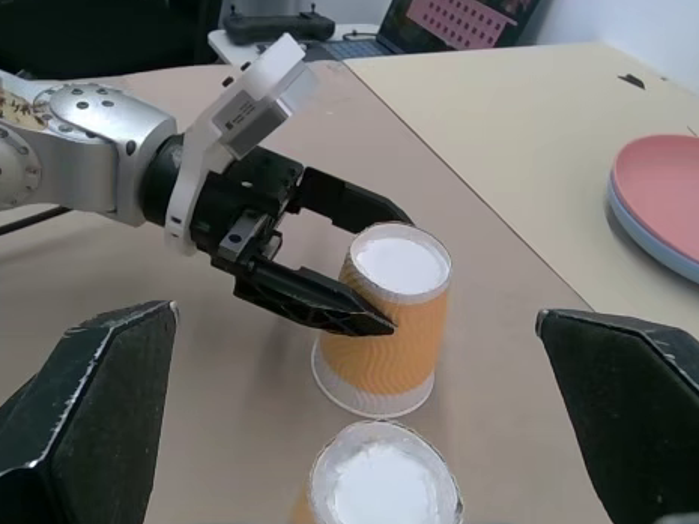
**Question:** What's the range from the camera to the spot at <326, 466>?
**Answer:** 0.196 m

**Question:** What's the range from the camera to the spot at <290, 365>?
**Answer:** 0.328 m

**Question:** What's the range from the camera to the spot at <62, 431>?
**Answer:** 0.059 m

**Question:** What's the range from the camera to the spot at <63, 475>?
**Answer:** 0.058 m

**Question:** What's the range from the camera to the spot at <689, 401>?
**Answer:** 0.067 m

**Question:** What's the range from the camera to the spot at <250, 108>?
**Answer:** 0.251 m

